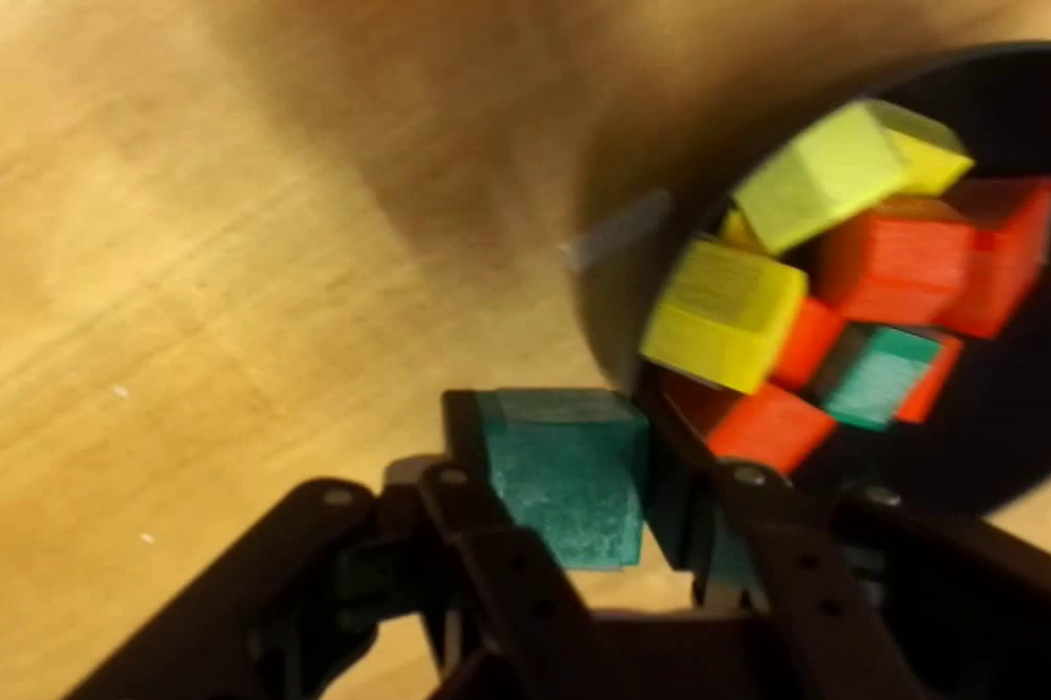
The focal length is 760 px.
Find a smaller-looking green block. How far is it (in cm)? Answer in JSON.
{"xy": [885, 378], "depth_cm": 24.4}
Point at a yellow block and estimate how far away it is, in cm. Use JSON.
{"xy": [723, 317], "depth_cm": 22.3}
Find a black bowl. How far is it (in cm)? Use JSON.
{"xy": [1024, 114], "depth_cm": 21.2}
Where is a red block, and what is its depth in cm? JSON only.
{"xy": [899, 261], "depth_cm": 22.1}
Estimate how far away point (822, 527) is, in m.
0.109
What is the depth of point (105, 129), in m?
0.236
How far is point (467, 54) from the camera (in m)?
0.234
